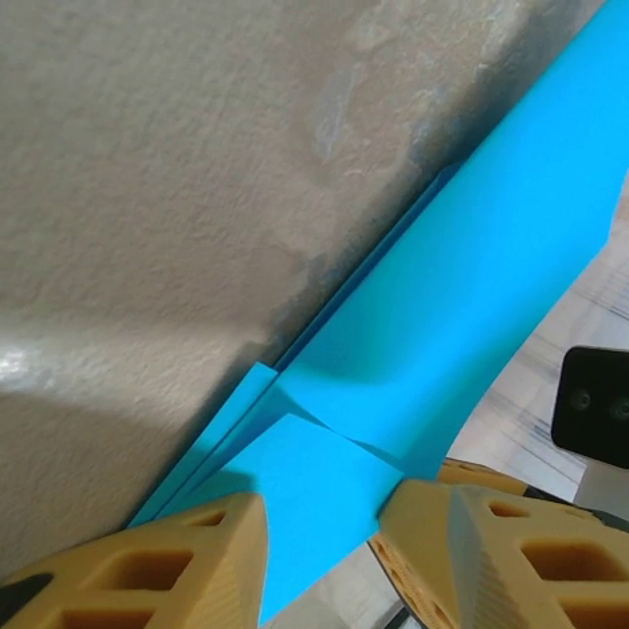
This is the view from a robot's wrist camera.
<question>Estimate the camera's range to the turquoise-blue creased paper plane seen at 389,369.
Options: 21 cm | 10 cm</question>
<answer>10 cm</answer>
